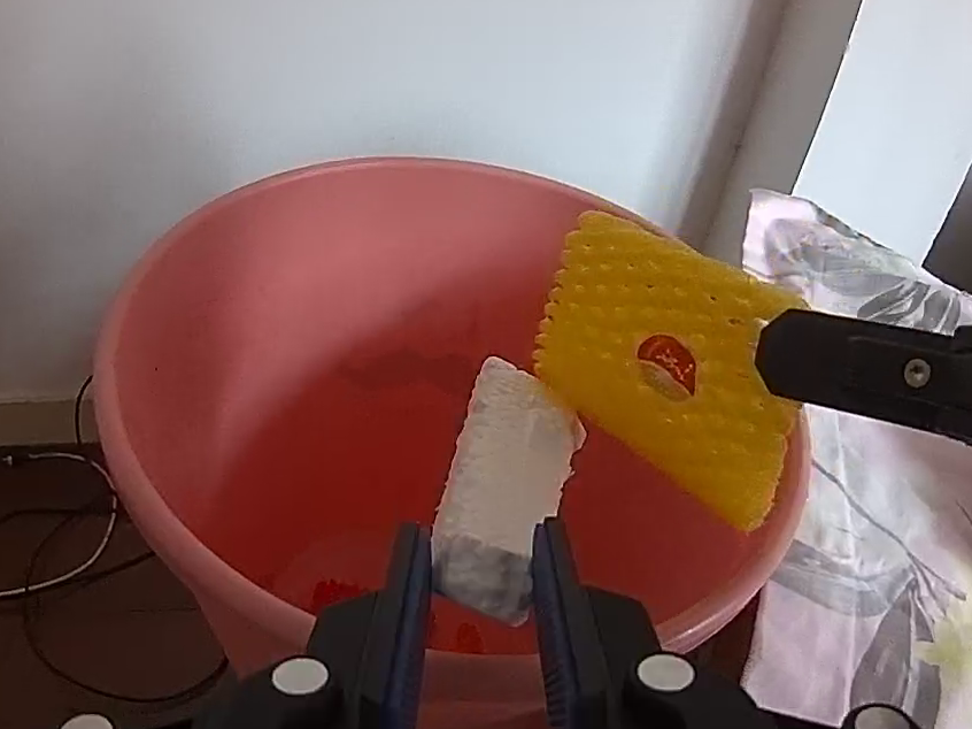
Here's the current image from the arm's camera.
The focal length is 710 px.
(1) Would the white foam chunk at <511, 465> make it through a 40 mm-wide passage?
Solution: Yes.
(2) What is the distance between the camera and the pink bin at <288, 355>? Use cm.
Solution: 30.7 cm.
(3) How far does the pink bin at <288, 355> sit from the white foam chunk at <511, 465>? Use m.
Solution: 0.180 m.
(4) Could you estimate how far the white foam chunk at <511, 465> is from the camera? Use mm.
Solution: 156 mm.
